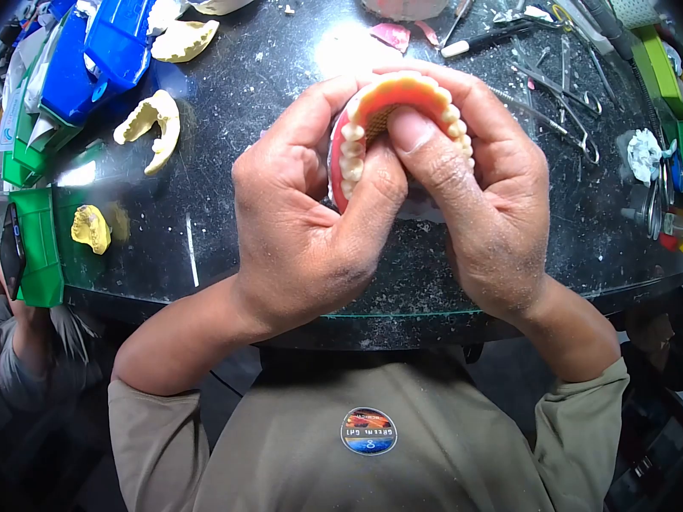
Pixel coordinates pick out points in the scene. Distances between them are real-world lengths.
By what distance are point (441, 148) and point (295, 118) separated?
2.14 inches

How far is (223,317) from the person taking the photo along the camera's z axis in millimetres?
130

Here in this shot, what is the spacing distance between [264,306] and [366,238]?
2.19 inches

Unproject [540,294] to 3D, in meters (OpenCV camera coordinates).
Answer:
(0.107, 0.021, 0.111)

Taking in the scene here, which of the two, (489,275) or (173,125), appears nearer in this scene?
(489,275)

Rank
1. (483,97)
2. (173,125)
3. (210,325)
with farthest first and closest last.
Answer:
1. (173,125)
2. (210,325)
3. (483,97)

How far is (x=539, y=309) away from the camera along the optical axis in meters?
0.114

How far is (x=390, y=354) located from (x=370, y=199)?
0.237 m

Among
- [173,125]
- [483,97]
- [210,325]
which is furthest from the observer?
[173,125]

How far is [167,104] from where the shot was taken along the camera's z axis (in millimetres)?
145

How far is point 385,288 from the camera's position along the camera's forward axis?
192 mm

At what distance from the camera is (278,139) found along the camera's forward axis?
0.279 feet

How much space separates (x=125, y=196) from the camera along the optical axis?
0.181 meters

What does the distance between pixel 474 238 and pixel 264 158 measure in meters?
0.081

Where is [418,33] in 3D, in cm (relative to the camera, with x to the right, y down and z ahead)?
(6.0, -17.0, 14.1)

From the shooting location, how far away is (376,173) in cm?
9.1

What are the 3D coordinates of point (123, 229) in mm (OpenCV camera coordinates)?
(-212, -24, 190)

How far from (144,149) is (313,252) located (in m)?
0.200

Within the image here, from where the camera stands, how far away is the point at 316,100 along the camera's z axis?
0.289 feet

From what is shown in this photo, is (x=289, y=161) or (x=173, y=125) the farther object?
(x=173, y=125)

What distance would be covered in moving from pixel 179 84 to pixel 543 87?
319mm

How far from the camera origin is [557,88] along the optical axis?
5.27 inches
